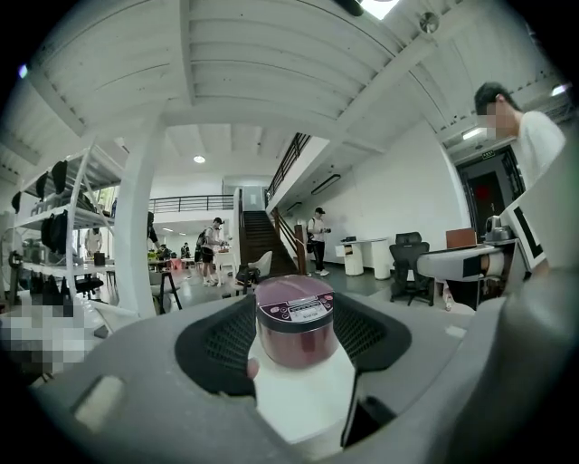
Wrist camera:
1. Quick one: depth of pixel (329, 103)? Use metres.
1.387
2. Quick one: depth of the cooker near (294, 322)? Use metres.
0.262
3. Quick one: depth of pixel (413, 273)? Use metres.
1.389
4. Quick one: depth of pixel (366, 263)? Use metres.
2.790
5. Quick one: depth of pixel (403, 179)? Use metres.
1.959
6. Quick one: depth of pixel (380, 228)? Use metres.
2.470
